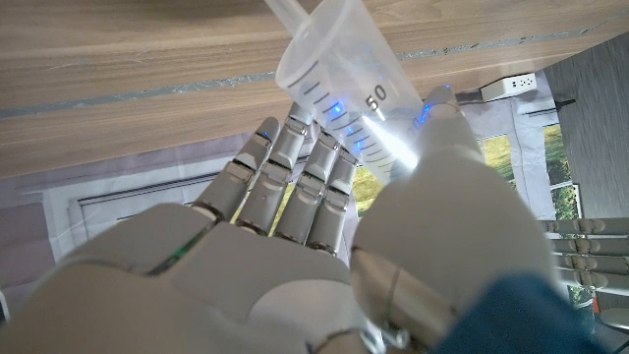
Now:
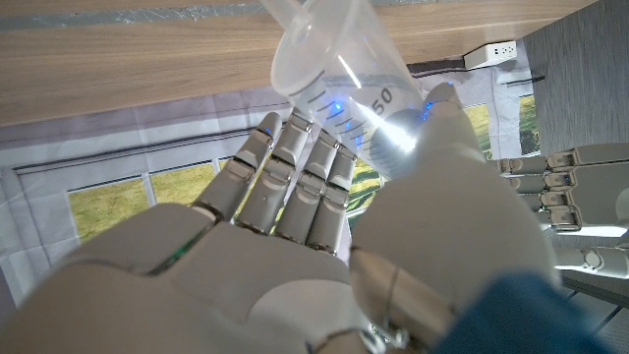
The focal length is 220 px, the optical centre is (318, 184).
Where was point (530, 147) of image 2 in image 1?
[559, 177]
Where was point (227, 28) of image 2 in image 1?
[258, 88]
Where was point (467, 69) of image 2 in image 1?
[485, 101]
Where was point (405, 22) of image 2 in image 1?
[417, 69]
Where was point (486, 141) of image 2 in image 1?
[509, 171]
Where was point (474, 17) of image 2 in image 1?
[486, 59]
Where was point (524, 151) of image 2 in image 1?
[552, 182]
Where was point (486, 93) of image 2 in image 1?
[506, 124]
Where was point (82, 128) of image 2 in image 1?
[133, 165]
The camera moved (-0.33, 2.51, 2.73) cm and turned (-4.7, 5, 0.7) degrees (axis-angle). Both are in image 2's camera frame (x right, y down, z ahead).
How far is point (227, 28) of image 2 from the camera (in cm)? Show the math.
Same point in image 1: (258, 88)
Lens distortion: small, but non-square pixels can throw off triangulation
Estimated depth ~ 27.4 cm
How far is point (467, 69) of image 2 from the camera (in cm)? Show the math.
Same point in image 1: (485, 101)
Lens distortion: small, but non-square pixels can throw off triangulation
Estimated depth ~ 69.0 cm
